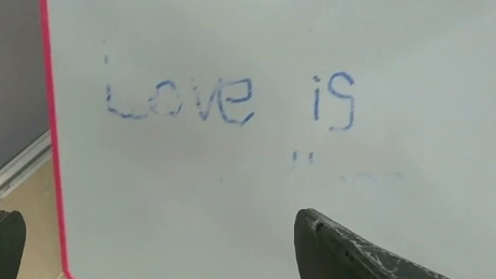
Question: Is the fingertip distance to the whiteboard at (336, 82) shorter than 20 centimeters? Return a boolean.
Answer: false

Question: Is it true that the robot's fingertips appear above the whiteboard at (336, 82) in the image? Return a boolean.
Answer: false

